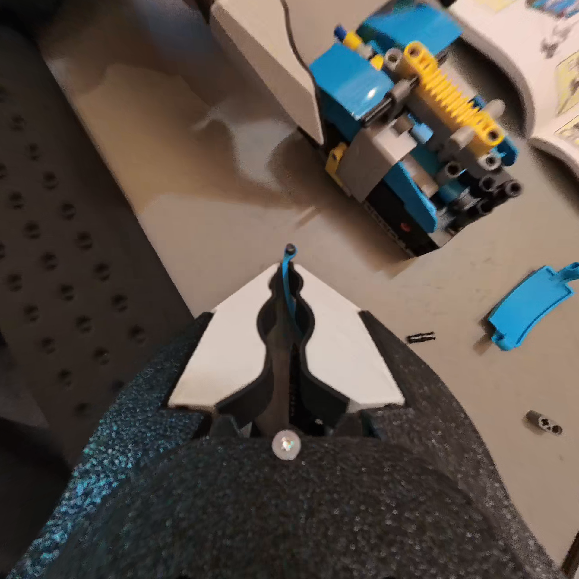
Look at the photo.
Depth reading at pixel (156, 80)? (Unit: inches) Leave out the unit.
6.8
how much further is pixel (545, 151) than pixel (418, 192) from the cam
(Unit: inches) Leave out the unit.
1.9
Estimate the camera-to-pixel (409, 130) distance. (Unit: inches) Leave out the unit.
4.7
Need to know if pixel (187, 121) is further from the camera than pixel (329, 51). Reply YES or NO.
YES
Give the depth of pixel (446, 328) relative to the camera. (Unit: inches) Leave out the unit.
6.3
